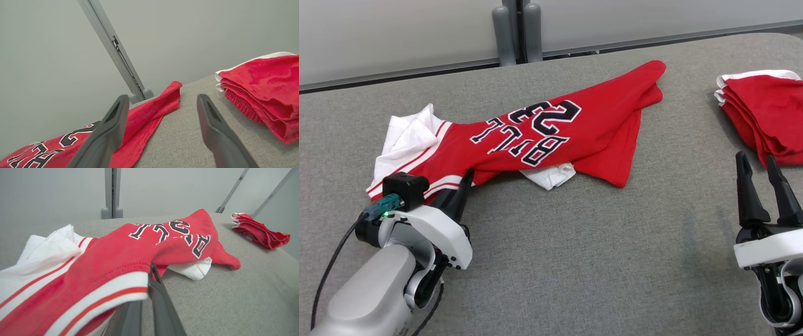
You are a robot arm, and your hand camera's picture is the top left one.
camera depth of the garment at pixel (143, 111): 30.7 cm
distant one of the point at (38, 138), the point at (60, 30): The point at (38, 138)
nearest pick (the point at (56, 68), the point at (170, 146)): The point at (170, 146)
